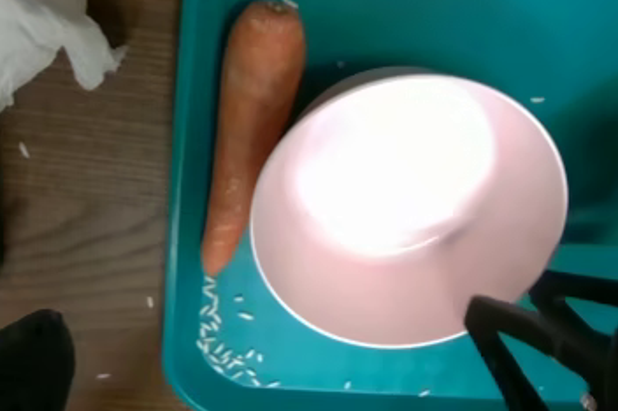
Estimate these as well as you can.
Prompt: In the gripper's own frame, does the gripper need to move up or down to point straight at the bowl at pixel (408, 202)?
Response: Down.

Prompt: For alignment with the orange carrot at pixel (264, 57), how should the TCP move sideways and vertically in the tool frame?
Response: Left by 2.7 centimetres; up by 0.9 centimetres.

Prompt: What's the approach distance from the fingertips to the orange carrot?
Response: 12.4 centimetres.

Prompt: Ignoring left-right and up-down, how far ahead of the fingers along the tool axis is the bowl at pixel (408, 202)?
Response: 14.8 centimetres.

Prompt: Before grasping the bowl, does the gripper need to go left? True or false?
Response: False.

